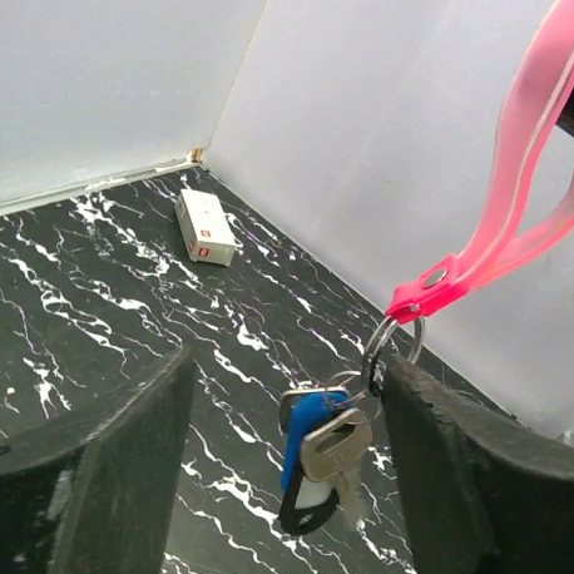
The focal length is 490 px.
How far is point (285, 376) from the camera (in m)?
0.565
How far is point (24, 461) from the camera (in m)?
0.070
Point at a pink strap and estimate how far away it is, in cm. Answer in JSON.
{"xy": [558, 53], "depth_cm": 9.9}
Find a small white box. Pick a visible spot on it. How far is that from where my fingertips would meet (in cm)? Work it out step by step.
Where the fingertips would meet: at (285, 366), depth ≈ 14.9 cm
Small white box: at (209, 241), depth ≈ 62.4 cm
Ahead = object depth - fingertip depth = 62.4 - 14.9 = 47.5 cm
Right of the fingertips ≈ -10.2 cm
Down from the fingertips ≈ -9.8 cm
Distance = √(ahead² + right² + down²) = √(47.5² + (-10.2)² + (-9.8)²) = 49.6 cm
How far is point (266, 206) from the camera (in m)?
0.823
